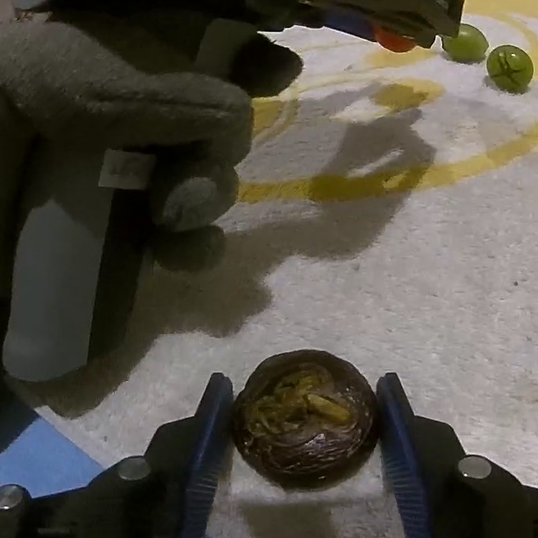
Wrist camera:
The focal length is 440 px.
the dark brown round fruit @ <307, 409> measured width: 3.8 centimeters
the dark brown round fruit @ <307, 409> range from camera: 10.8 centimeters
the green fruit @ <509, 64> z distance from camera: 21.4 centimeters
